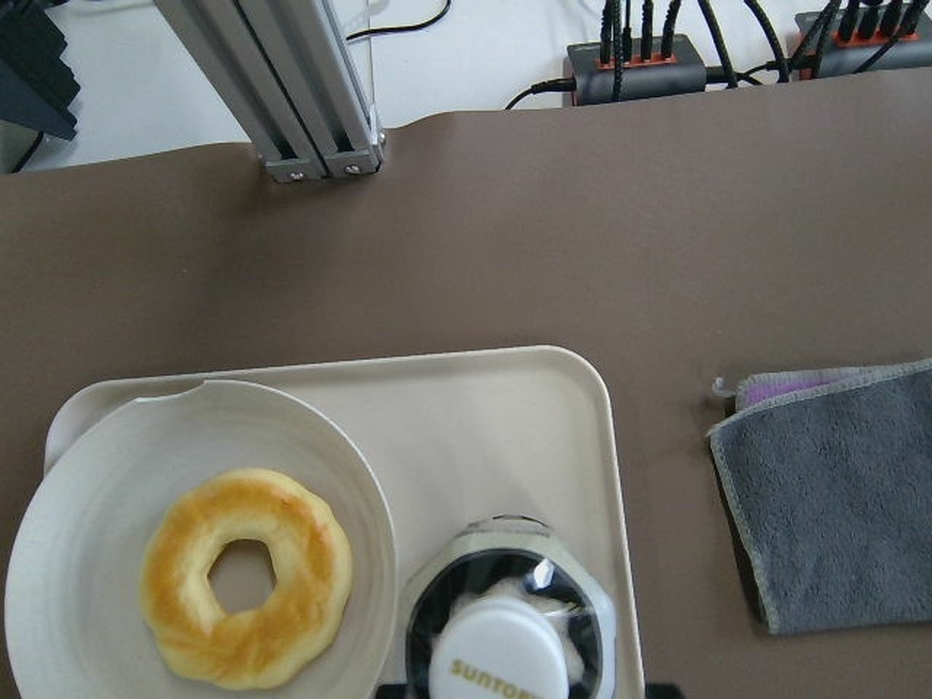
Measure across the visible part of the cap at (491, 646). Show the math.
True size ~ 3.4 cm
Edge pixels: (434, 646), (562, 646)
Apparent size = 562 - 434 = 128 px
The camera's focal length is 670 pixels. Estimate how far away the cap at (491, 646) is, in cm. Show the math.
Distance = focal length * true size / apparent size = 670 * 3.4 / 128 = 17.8 cm
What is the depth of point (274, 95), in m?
0.326
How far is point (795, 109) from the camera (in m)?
0.394
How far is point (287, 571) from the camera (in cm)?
32.5
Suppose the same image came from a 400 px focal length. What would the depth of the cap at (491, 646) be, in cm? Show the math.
Distance = focal length * true size / apparent size = 400 * 3.4 / 128 = 10.6 cm
